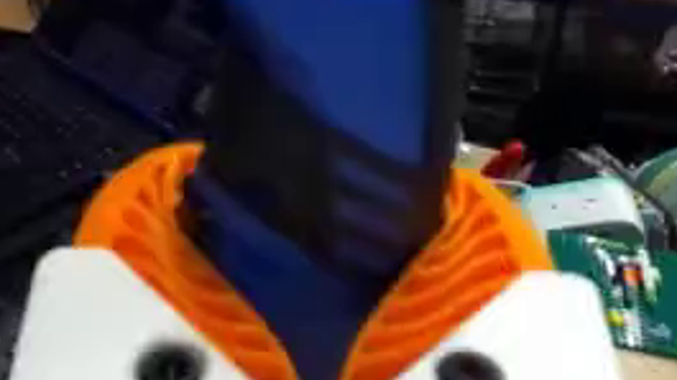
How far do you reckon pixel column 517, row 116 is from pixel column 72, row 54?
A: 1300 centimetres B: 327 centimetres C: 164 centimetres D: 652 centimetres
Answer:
C: 164 centimetres
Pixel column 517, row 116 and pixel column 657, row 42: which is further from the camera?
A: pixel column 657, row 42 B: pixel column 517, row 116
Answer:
A: pixel column 657, row 42
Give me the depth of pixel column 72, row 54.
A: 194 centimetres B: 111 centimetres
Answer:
B: 111 centimetres
